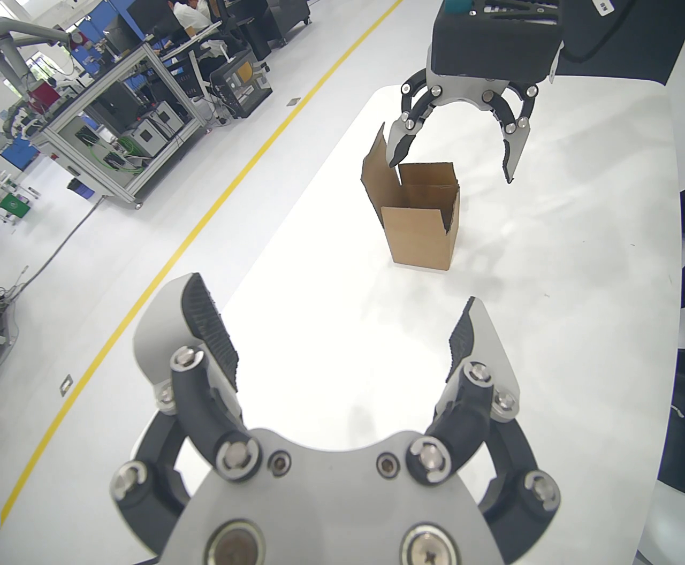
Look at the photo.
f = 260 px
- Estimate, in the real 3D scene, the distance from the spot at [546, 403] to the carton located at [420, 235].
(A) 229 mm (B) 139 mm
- (A)
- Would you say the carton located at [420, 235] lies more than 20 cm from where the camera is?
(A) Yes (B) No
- (A)
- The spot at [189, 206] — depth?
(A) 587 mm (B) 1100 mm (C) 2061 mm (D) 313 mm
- (C)
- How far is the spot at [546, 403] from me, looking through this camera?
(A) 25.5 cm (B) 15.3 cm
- (A)
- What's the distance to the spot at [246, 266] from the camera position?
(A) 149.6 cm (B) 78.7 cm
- (A)
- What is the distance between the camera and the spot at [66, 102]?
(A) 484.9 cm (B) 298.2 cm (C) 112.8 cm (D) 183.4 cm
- (D)
